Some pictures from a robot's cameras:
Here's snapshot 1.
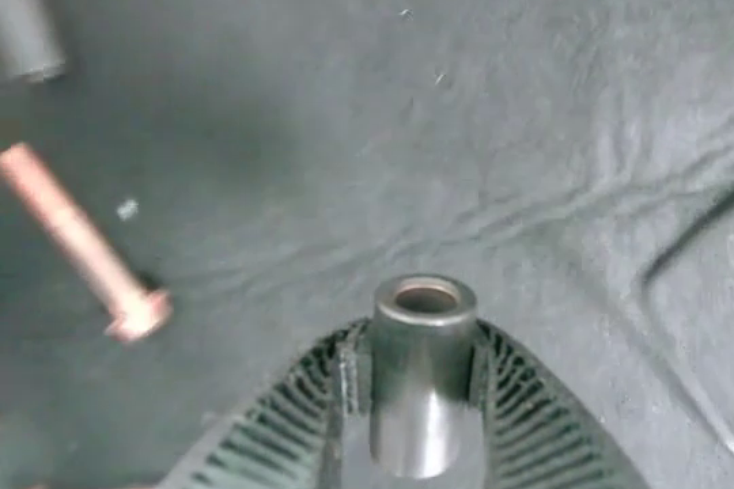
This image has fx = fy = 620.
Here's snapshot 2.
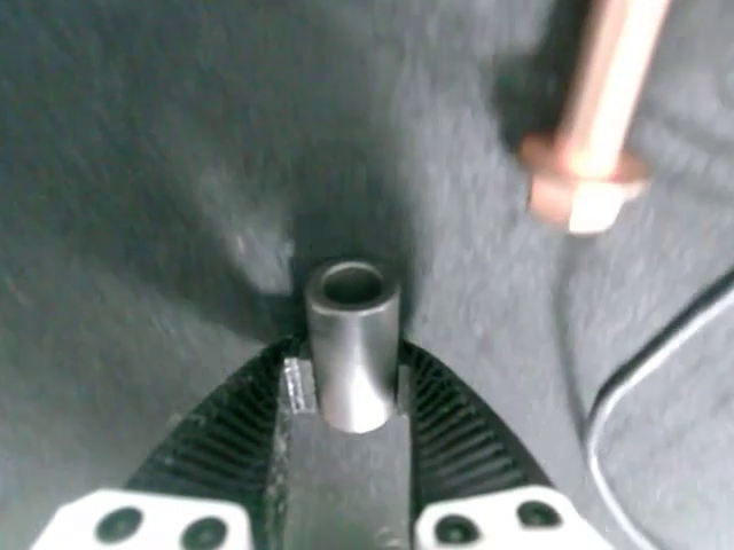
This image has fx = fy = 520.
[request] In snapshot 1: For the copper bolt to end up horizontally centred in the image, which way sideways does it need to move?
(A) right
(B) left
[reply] A
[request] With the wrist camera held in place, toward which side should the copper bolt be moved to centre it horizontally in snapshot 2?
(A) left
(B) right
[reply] A
